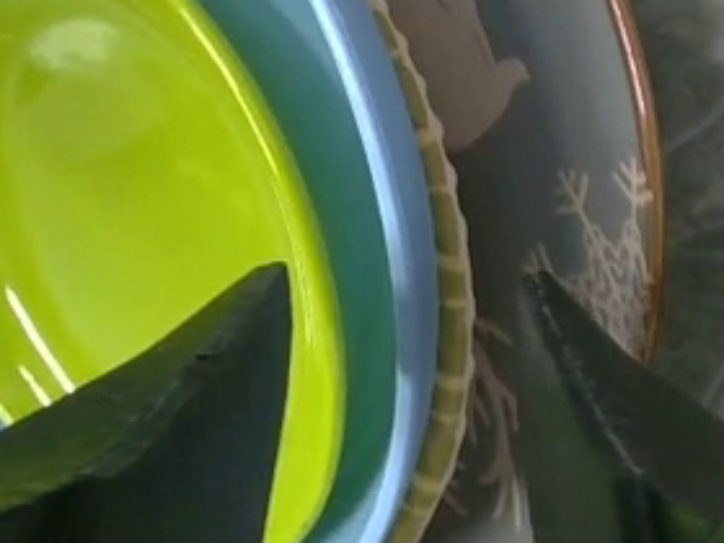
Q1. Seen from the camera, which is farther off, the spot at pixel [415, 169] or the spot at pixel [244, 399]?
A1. The spot at pixel [415, 169]

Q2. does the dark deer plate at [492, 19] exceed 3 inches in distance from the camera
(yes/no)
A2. Yes

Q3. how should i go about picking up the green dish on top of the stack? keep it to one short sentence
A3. grip it gently by its raised rim and lift it straight up so the dishes under it don't shift.

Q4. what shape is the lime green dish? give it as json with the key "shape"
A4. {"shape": "oval"}

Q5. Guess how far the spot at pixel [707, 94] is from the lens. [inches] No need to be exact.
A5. About 6 inches

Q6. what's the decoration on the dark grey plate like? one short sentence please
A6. it has pale branch-like designs and a light animal-like silhouette on it.

